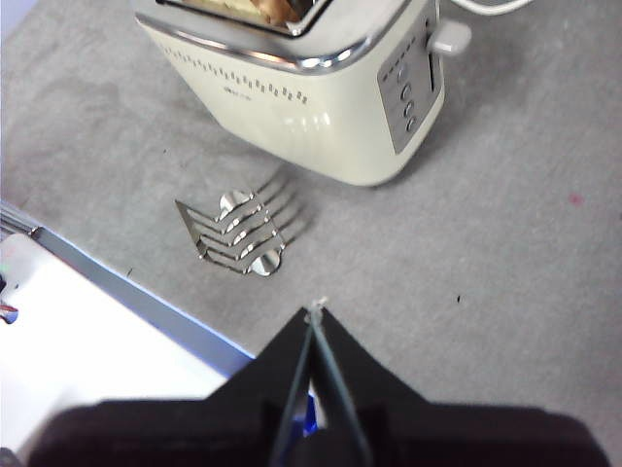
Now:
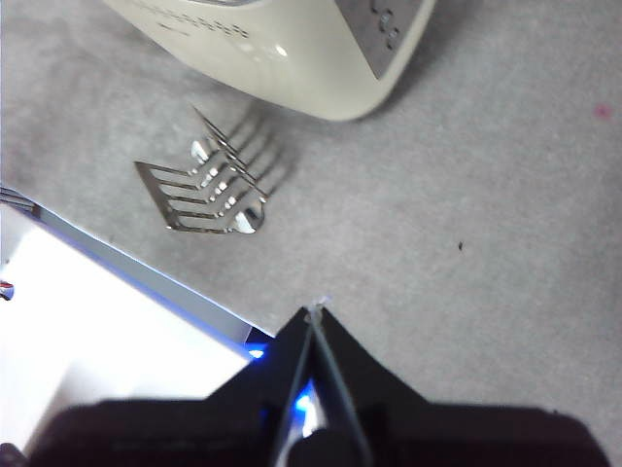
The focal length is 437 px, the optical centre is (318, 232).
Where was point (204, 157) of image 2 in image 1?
[229, 208]
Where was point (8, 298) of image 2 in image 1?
[10, 321]
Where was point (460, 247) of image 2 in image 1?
[458, 300]
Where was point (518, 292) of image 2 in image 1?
[508, 341]
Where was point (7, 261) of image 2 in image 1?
[16, 286]
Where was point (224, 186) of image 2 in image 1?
[244, 234]
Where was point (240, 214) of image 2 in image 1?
[258, 258]
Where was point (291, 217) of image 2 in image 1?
[306, 264]
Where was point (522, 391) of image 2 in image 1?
hidden
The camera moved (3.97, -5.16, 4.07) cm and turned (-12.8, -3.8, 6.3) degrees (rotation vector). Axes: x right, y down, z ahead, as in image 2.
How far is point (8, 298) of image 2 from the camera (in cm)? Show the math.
In image 1: (10, 321)
Lens distortion: small
Without the rotation = (10, 321) rotated by (12.8, 3.8, -6.3) degrees = (64, 250)
Disparity in x = 64 - 8 = 56 px
Pixels from centre = 64 - 318 = -254 px
Depth = (focal length * move right - pixels from centre * move ahead) / disparity = (437 * 3.97 - (-254) * 4.07) / 56 = (1734.89 - (-1033.78)) / 56 = 2768.67 / 56 = 49.4 cm
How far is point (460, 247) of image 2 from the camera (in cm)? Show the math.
In image 1: (458, 300)
Lens distortion: small
Without the rotation = (458, 300) rotated by (12.8, 3.8, -6.3) degrees = (491, 185)
Disparity in y = 185 - 247 = -62 px
Pixels from centre = 185 - 232 = -47 px
Depth = (focal length * move down - pixels from centre * move ahead) / disparity = (437 * (-5.16) - (-47) * 4.07) / (-62) = (-2254.92 - (-191.29)) / (-62) = -2063.63 / (-62) = 33.3 cm
